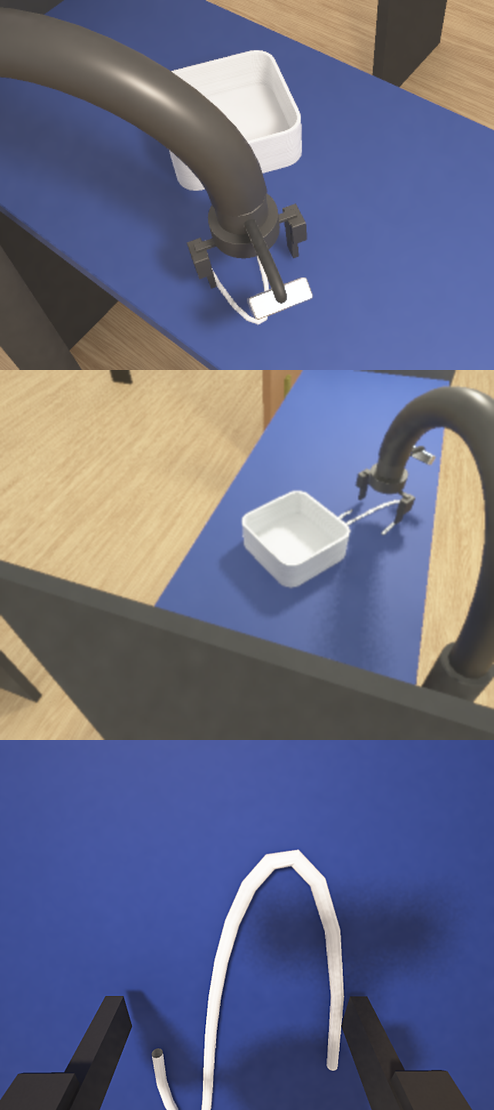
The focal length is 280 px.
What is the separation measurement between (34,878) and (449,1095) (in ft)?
0.55

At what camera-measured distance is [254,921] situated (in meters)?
0.12

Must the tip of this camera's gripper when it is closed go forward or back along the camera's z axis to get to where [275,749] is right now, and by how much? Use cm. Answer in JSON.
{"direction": "back", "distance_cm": 4.8}

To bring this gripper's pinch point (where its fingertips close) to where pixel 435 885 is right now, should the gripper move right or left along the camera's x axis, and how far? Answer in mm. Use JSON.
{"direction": "right", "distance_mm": 81}

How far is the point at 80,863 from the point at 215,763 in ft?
0.21

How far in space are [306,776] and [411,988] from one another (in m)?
0.12

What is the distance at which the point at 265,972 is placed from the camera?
0.14m

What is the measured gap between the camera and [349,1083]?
0.19 m

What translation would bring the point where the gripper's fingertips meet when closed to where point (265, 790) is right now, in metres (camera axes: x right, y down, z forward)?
(0.011, -0.088, -0.041)

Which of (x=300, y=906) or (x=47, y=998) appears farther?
(x=47, y=998)

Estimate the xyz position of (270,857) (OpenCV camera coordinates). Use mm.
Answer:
(9, -25, 104)

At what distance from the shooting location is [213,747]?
91mm

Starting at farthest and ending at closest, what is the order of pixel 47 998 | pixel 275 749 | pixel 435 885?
pixel 47 998, pixel 435 885, pixel 275 749

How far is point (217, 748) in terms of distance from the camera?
91 millimetres

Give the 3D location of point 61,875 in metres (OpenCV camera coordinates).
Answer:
(-0.074, -0.020, 0.113)

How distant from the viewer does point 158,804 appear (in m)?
0.10

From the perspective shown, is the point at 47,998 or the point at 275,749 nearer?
the point at 275,749

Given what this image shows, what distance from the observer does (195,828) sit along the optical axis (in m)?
0.10

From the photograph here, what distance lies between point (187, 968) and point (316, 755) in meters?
0.10

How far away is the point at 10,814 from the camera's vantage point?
0.332ft

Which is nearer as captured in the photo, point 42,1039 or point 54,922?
point 54,922

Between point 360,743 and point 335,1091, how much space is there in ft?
0.66

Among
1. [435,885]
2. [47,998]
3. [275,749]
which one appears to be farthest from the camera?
[47,998]

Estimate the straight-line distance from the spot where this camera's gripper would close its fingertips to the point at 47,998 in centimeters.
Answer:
10.0

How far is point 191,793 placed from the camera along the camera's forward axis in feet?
0.32

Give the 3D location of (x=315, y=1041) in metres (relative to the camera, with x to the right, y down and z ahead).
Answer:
(0.040, 0.068, 0.166)

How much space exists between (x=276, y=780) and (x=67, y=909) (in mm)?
99
